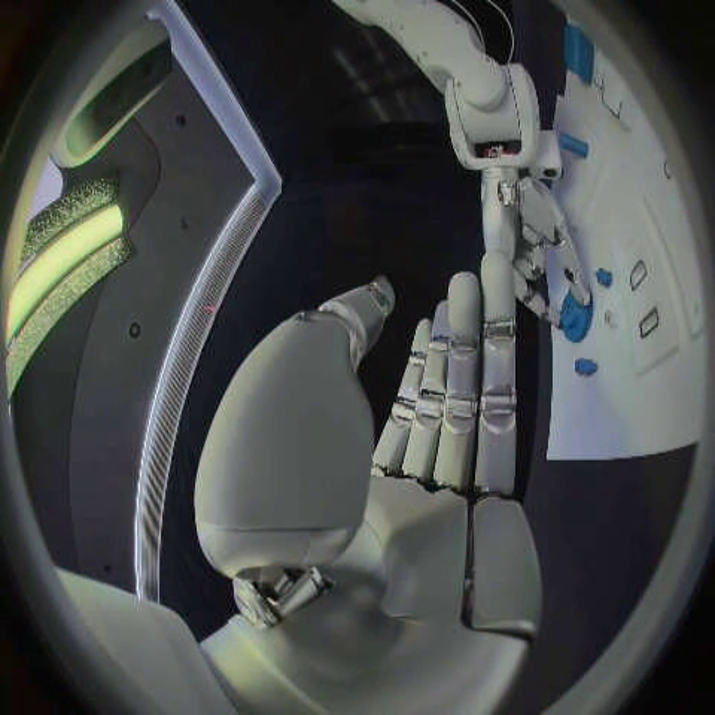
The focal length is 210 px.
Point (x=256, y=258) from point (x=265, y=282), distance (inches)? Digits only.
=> 11.6
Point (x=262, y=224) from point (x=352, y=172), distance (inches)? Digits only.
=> 32.4
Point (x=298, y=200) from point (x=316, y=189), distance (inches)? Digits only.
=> 6.4
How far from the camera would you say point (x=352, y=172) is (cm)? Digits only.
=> 118.6
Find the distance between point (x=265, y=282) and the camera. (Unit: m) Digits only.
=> 1.126
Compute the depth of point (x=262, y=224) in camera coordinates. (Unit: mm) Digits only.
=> 1445
